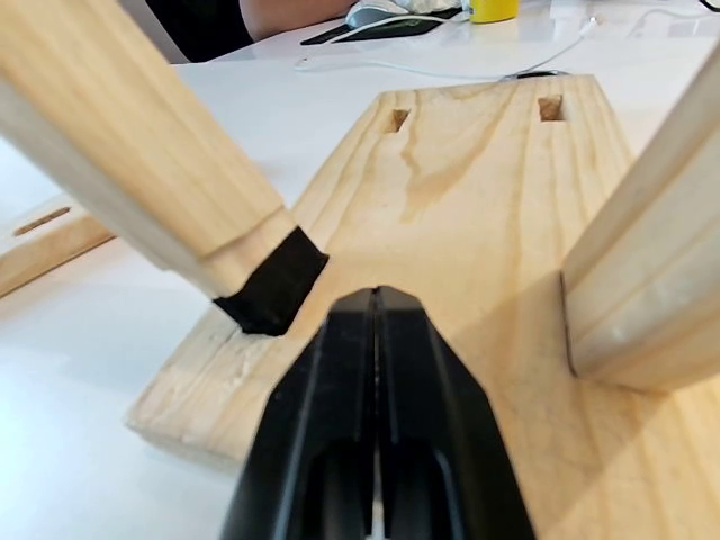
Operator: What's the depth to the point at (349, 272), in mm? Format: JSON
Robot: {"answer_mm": 124}
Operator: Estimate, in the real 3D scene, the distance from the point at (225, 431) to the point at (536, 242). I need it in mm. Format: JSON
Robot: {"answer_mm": 114}
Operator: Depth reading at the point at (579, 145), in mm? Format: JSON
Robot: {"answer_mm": 155}
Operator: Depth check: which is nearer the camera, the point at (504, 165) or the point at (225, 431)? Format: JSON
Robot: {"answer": "point at (225, 431)"}
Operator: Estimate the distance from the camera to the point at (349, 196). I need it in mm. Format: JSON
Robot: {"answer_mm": 161}
